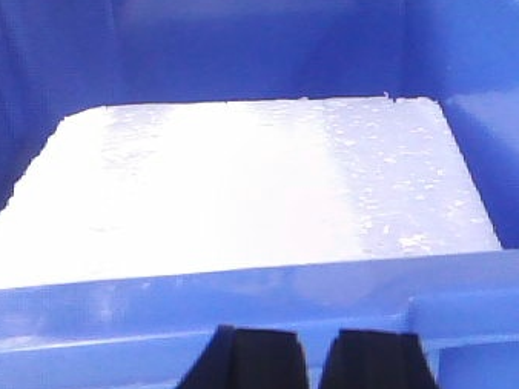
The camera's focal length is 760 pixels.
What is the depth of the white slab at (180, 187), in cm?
42.3
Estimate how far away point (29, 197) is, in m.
0.41
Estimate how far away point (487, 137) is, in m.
0.42
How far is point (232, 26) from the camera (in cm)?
59.2
